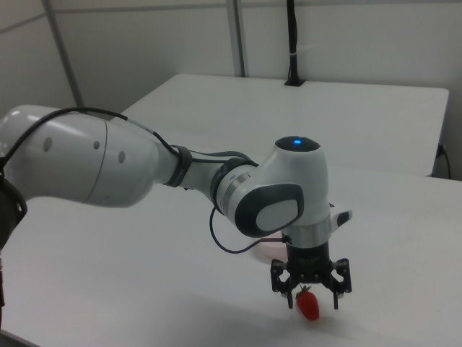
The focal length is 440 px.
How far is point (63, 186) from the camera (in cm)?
50.8
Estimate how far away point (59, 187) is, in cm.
50.8
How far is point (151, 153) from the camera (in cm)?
56.0
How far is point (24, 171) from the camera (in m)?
0.485
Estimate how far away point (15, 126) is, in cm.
48.0
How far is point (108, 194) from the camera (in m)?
0.528
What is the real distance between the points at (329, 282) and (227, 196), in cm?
27.3
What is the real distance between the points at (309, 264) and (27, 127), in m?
0.492
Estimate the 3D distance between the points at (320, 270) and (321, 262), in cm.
3.9
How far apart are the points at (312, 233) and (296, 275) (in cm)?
12.6
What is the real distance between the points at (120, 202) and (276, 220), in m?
0.233
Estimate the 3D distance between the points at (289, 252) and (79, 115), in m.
0.423
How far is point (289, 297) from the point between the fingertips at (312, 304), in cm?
5.2
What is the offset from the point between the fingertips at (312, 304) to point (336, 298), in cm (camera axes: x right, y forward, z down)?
3.8, -3.2, -2.0
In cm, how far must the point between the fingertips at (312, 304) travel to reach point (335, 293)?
6.1
